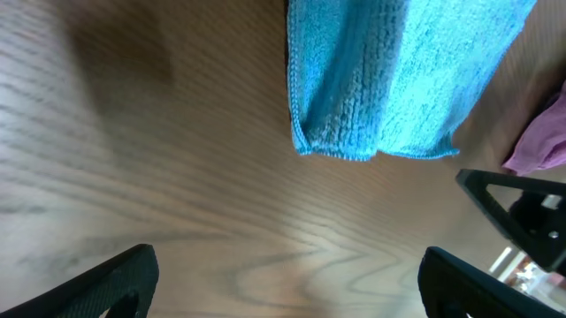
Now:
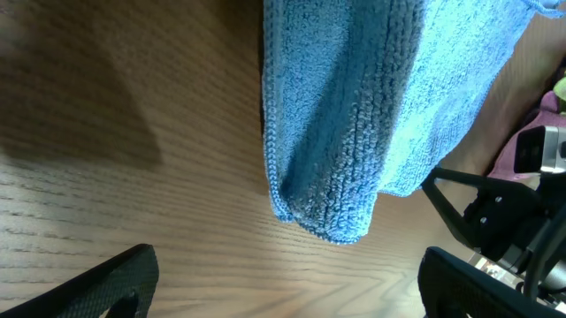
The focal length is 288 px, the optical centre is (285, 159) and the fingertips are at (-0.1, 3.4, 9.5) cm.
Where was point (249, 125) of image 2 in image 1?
[276, 65]
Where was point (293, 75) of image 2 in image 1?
[312, 23]
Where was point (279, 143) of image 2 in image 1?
[300, 83]
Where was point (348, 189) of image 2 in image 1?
[357, 111]
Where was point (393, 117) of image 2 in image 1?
[395, 49]
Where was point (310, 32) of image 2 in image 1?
out of view
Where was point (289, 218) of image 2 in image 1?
[308, 149]
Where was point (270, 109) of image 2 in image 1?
[292, 48]
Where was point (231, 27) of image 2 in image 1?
out of view
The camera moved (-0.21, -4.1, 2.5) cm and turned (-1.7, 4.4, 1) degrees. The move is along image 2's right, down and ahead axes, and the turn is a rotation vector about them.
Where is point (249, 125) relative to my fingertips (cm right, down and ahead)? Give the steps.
Match in image 1: (276, 65)
Lens distortion: small
Corrected for the turn = (276, 65) rotated by (1.7, -4.4, -1) degrees = (252, 55)
Shift in y = 55 − 125 = -70 px
Pixels from centre = 55 − 159 = -104 px
Depth = (focal length × move down − pixels from centre × move ahead) / shift = (288 × (-4.1) − (-104) × 2.5) / (-70) = (-1180.8 − (-260)) / (-70) = -920.8 / (-70) = 13.2 cm
Right of the camera = (x − centre x) × depth / focal length = (249 − 285) × 13.2 / 288 = -1.6 cm
Down from the camera = (y − centre y) × depth / focal length = (125 − 159) × 13.2 / 288 = -1.6 cm
Offset = (right, down, depth) − fingertips = (-1.6, -1.6, 13.2) − (-0.1, 3.4, 9.5) = (-1.5, -5.0, 3.7) cm
Between the fingers? no
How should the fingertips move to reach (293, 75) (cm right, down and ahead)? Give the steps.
Match in image 1: (312, 23)
Lens distortion: small
Corrected for the turn = (312, 23) rotated by (1.7, -4.4, -1) degrees = (288, 13)
Shift in y = 13 − 75 = -62 px
Pixels from centre = 13 − 159 = -146 px
Depth = (focal length × move down − pixels from centre × move ahead) / shift = (288 × (-4.1) − (-146) × 2.5) / (-62) = (-1180.8 − (-365)) / (-62) = -815.8 / (-62) = 13.2 cm
Right of the camera = (x − centre x) × depth / focal length = (293 − 285) × 13.2 / 288 = 0.4 cm
Down from the camera = (y − centre y) × depth / focal length = (75 − 159) × 13.2 / 288 = -3.8 cm
Offset = (right, down, depth) − fingertips = (0.4, -3.8, 13.2) − (-0.1, 3.4, 9.5) = (0.5, -7.2, 3.7) cm
Between the fingers? no
